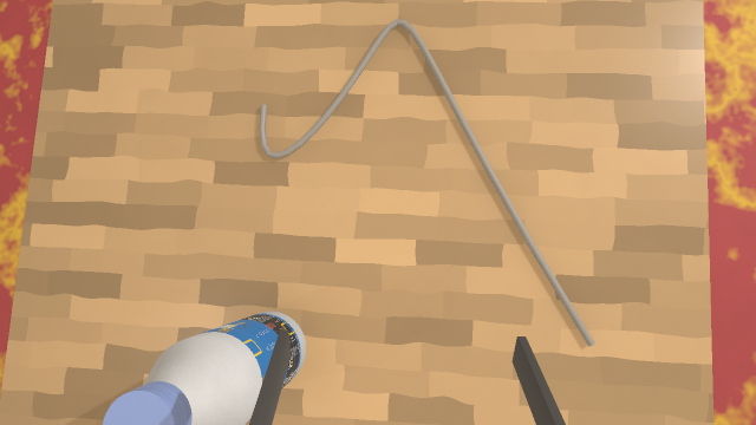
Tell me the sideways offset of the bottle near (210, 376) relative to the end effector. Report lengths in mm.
85 millimeters to the left.

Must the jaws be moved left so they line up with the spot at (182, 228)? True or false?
true

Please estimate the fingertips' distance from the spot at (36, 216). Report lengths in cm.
It measures 35.2 centimeters.

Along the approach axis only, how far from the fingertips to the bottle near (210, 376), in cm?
It's 3.7 centimeters.

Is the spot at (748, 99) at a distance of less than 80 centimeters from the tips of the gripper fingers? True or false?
true

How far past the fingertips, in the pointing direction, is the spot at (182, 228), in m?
About 0.188 meters.

